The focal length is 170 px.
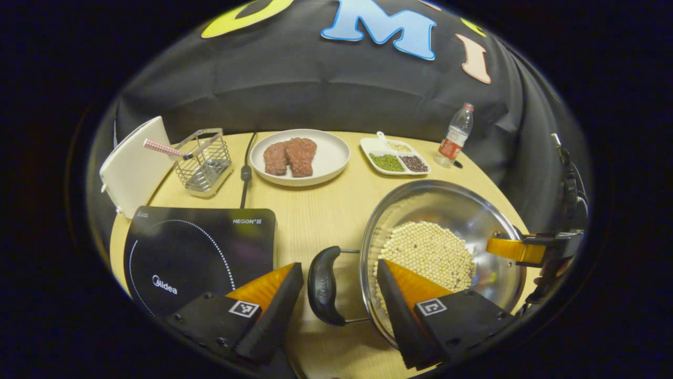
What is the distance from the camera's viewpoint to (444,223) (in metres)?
0.230

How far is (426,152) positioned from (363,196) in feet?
1.060

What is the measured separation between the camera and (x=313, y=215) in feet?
0.811

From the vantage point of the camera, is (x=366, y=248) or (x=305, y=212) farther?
(x=305, y=212)

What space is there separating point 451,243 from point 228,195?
1.247 feet

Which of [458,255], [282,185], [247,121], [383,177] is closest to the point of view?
[458,255]

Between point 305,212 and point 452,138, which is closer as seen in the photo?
point 305,212

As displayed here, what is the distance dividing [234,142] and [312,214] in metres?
0.339

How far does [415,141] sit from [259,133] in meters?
0.497

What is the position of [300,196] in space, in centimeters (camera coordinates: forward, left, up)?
(27.3, 6.0, -0.8)

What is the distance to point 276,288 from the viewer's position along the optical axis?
9.8 cm

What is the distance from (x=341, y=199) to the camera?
0.910 ft

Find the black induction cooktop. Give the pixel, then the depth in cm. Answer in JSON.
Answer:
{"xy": [200, 247], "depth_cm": 12.3}

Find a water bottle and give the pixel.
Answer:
(454, 137)

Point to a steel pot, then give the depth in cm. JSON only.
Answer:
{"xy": [447, 206], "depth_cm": 22.4}

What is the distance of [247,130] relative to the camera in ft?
1.369

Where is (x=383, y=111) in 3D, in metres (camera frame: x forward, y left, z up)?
(0.436, -0.137, 0.273)

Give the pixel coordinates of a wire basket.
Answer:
[205,160]

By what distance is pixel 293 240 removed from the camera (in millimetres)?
211

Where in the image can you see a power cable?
[245,168]

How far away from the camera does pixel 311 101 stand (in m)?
0.389

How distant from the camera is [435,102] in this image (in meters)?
0.416

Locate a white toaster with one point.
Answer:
[131, 168]
